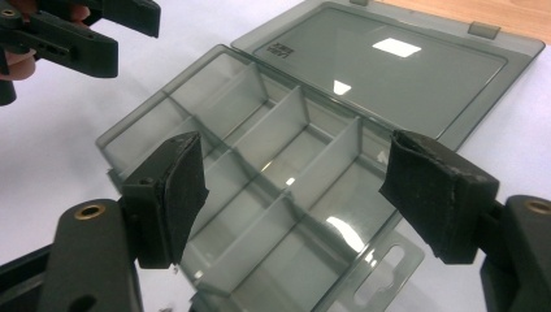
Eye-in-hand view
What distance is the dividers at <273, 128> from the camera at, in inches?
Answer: 7.6 in
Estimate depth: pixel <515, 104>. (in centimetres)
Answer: 18.8 cm
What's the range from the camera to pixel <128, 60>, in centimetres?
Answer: 35.4 cm
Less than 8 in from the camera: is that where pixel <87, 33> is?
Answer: yep
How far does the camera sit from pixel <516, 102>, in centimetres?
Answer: 18.8 cm
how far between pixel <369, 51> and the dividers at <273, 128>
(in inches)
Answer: 4.9 in
